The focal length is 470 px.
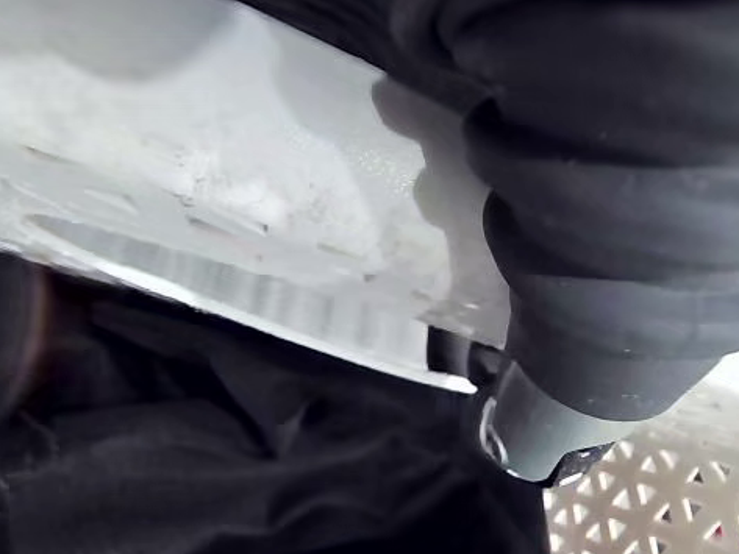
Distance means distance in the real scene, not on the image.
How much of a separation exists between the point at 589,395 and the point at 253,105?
0.065 metres

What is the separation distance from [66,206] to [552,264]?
0.093 m

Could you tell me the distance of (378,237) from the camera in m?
0.076

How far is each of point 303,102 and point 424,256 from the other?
0.029 metres

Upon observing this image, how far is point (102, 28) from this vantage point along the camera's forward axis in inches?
2.79

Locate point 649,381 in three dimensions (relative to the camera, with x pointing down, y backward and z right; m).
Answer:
(0.015, -0.062, 0.039)

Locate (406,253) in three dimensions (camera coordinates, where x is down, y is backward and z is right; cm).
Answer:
(-0.4, -7.7, 0.6)

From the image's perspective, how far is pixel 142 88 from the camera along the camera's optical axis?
7.4 centimetres

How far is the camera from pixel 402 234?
7.6 centimetres

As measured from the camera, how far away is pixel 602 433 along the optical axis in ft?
0.239

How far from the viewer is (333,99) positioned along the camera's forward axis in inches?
2.72

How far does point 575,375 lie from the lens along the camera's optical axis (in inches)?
2.57

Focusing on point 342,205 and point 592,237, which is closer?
point 592,237

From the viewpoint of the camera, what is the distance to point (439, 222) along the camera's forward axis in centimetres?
7.4

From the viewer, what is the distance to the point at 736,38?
0.037 meters

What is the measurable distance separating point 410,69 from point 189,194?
0.039 meters

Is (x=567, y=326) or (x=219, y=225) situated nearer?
(x=567, y=326)

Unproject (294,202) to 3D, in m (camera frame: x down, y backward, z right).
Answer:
(-0.011, -0.076, -0.011)

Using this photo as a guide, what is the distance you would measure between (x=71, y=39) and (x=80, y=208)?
0.036 meters

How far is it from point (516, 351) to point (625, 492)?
15.5 cm

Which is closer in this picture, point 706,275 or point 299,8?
point 706,275
